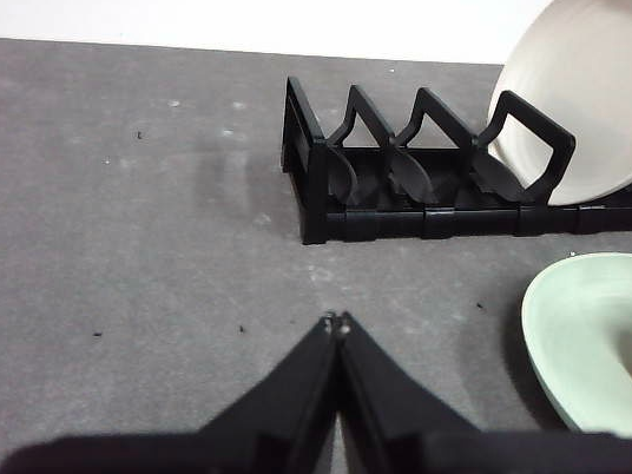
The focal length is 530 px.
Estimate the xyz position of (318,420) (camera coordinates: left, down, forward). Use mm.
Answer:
(-1, 33, 98)

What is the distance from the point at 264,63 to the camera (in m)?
0.690

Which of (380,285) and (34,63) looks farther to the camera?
(34,63)

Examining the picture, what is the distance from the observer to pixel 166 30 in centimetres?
70.0

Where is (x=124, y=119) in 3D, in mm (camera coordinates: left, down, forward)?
(179, -110, 507)

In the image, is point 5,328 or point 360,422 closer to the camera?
point 360,422

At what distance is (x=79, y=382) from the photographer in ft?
0.858

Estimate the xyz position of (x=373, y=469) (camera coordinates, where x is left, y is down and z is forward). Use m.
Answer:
(-0.009, 0.035, 0.083)

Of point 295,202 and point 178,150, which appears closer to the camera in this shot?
point 295,202

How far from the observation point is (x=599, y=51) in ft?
1.390

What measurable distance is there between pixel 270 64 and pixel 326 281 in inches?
17.28

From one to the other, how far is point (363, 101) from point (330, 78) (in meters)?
0.283

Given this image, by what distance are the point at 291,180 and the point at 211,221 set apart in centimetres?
8.7

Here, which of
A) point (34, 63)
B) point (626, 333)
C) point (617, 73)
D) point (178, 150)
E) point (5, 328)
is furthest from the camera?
point (34, 63)

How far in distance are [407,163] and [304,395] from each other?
34.3 centimetres

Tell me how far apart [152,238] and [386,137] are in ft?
0.557

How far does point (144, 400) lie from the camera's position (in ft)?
0.841

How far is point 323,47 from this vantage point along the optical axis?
75.1cm

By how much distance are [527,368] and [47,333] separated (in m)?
0.256

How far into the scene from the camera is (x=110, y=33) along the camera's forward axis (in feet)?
2.267

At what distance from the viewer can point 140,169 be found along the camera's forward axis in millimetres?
433

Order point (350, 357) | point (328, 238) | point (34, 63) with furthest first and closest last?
point (34, 63) → point (328, 238) → point (350, 357)

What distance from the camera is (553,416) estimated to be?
0.879 ft
